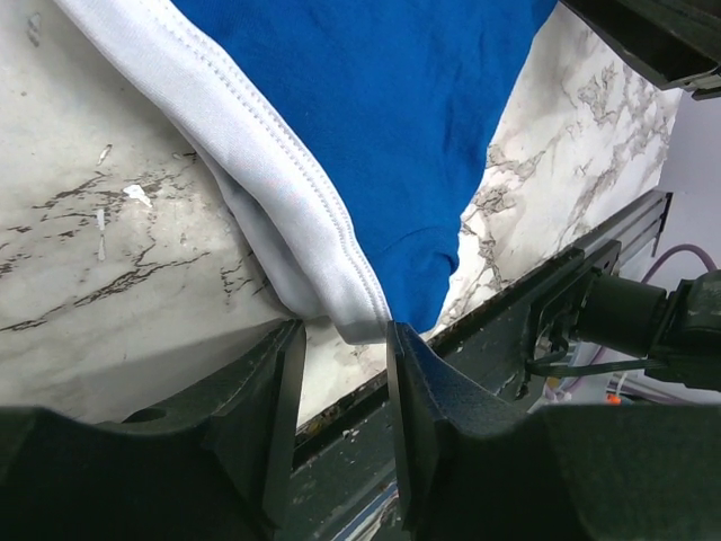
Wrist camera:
> What's the z-distance of the spot at (393, 329) from the camera in inches?
5.2
> Camera-to-spot at (555, 191) range in inches?
11.9
> How far is it from the spot at (555, 191) over to the spot at (345, 262) in inches?
9.0
> Which is at less depth: the spot at (503, 504) or the spot at (331, 193)?
spot at (503, 504)
> Guess how far the spot at (95, 455) is from the lens. Give it in inches.
1.6
> dist the spot at (95, 455) to the spot at (331, 193) in inches?
3.4
> Checking: how far is the spot at (140, 405) from my camera right now in inches?
4.7
